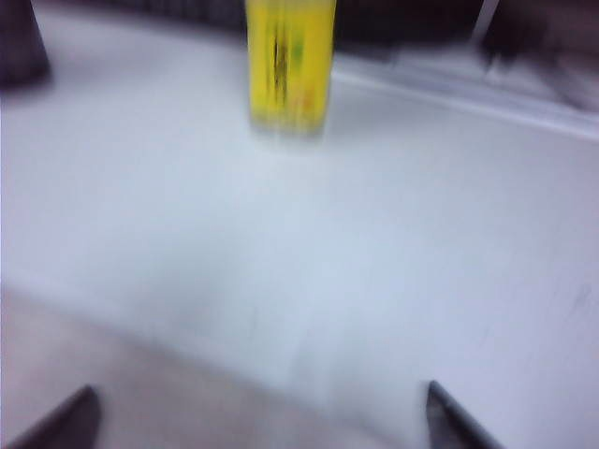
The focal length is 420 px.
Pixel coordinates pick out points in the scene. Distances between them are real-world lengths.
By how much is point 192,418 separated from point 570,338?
18.3 centimetres

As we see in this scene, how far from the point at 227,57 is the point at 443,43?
0.216 m

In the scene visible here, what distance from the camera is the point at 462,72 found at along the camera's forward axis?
416 mm

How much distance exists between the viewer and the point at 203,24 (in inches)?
16.93

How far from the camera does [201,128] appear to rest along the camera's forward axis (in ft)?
1.078

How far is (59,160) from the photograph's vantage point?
28.9 cm

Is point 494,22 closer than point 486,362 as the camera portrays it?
No

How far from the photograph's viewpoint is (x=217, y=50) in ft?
1.417

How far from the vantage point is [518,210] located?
11.00 inches

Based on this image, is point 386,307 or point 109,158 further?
point 109,158

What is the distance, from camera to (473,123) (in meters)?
0.356

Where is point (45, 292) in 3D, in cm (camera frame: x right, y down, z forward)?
(-12.9, 3.4, 21.2)

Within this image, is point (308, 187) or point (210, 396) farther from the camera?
point (308, 187)

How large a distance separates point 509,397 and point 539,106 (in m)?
0.281

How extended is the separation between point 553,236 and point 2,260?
31.6 centimetres

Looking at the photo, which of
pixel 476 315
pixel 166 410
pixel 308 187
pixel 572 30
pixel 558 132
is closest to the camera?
pixel 166 410

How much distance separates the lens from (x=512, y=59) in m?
0.430

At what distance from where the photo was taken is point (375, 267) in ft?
0.779

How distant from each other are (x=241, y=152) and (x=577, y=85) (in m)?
0.333

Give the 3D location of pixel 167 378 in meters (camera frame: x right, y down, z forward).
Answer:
(-0.060, 0.067, 0.185)

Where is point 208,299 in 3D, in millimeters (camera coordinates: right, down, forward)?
(-49, 39, 216)

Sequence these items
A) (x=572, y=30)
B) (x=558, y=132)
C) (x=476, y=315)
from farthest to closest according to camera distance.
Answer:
(x=572, y=30)
(x=558, y=132)
(x=476, y=315)

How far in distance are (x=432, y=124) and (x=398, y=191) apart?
97 mm
